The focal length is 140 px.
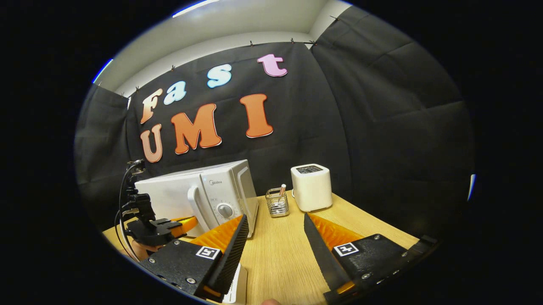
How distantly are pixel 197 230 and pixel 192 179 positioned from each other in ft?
0.587

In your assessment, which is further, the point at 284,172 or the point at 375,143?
the point at 284,172

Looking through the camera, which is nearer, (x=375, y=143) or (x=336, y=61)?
(x=375, y=143)

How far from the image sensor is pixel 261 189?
0.769m

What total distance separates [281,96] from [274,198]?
65.5 cm

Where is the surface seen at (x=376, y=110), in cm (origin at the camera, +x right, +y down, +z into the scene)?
(53.3, -26.6, 51.7)

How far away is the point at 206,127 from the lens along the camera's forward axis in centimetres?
73.0

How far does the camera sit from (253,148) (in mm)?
760

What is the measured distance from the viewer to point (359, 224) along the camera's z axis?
10.67 inches

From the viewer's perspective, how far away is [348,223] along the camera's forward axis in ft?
0.974

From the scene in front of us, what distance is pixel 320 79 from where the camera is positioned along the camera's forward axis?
75.8 centimetres

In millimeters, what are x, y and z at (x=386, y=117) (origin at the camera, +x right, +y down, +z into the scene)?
(553, -215, 465)

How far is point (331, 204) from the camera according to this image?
421 millimetres

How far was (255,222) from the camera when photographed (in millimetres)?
424

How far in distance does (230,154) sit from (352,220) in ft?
2.274

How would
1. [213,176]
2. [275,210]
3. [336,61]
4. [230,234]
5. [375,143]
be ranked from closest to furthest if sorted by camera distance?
1. [230,234]
2. [213,176]
3. [275,210]
4. [375,143]
5. [336,61]

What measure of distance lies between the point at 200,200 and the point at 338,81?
101.6 cm

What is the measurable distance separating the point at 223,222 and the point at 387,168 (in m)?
0.743

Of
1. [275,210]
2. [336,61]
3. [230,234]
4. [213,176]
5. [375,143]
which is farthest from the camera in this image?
[336,61]

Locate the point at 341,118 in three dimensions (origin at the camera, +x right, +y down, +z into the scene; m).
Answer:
(0.431, -0.272, 0.766)

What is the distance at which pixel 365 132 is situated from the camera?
61.5cm

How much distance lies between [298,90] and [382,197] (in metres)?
0.876

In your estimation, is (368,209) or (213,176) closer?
(213,176)
